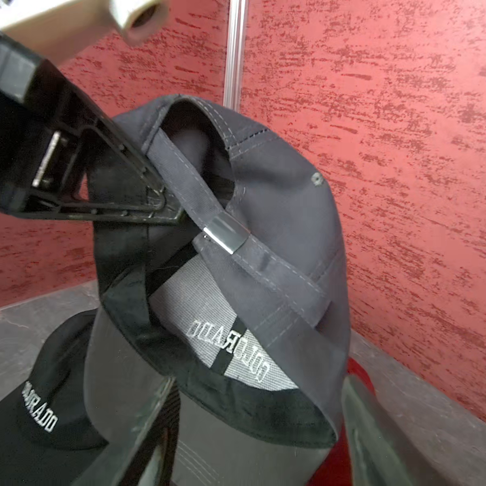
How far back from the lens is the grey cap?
15.7 centimeters
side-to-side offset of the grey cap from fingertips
Right by 0.5 centimeters
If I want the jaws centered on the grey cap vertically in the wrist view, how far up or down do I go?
Up by 0.8 centimeters
